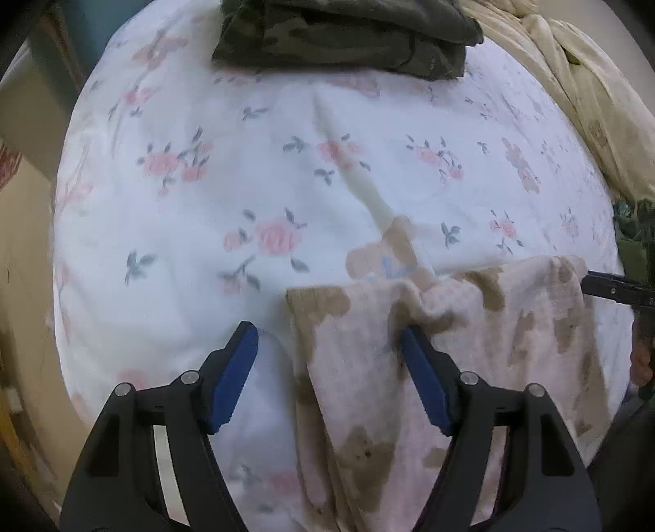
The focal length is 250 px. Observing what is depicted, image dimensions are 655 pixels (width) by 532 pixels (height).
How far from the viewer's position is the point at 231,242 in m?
0.124

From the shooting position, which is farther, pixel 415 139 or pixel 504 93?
pixel 504 93

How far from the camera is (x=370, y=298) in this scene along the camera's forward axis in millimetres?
112

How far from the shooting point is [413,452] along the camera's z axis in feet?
0.337

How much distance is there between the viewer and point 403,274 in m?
0.140

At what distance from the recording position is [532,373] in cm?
12.9

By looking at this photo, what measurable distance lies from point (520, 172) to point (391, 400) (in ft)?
0.898

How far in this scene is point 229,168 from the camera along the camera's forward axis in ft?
0.447

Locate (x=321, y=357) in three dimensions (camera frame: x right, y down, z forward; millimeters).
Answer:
(-3, 40, 104)

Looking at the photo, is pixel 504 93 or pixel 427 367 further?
pixel 504 93

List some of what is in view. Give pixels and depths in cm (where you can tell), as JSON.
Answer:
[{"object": "cream quilt", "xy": [573, 82]}, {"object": "pink bear-print pants", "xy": [450, 327], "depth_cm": 12.0}, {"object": "floral bedsheet", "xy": [196, 213], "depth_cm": 12.4}, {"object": "folded camouflage garment", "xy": [348, 37]}]

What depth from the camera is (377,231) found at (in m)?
0.144

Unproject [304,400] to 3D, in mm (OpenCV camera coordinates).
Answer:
(-11, 64, 107)

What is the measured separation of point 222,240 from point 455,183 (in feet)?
0.560

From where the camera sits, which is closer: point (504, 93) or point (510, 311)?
point (510, 311)

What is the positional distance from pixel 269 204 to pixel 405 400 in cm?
12.5

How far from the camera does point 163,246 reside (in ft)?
0.374

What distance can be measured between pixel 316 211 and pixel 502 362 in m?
0.155
